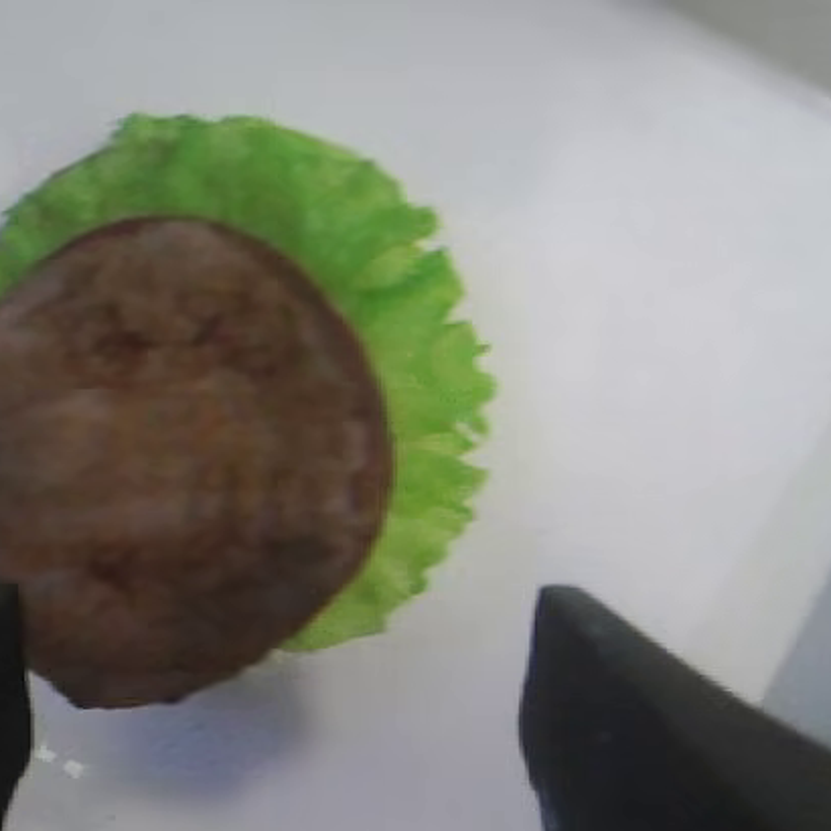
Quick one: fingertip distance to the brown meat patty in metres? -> 0.07 m
